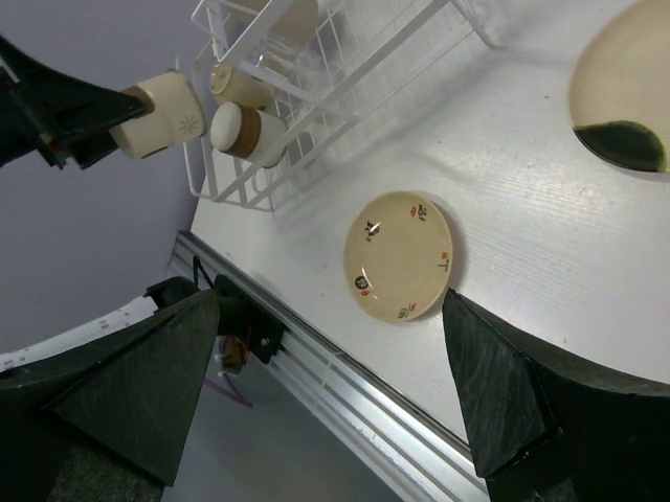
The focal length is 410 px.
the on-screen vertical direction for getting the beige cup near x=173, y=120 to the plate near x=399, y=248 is down
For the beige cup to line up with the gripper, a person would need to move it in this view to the right.
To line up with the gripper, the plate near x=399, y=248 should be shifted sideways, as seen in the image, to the left.
